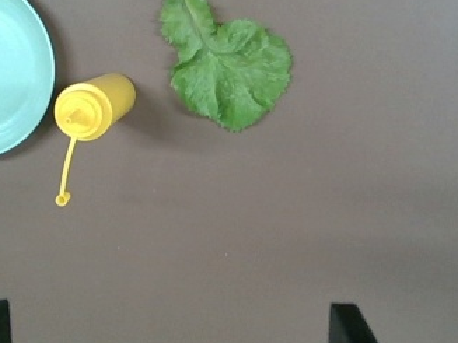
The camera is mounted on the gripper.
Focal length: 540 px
Query: lateral/vertical alignment correction for the yellow bottle
Reply in plain English.
Result: Needs 80 millimeters to the left and 39 millimeters up to point at the yellow bottle.
Query: How far away along the pointing direction is the yellow bottle from the gripper fingertips? Reply in plain English.
Result: Still 273 millimeters.
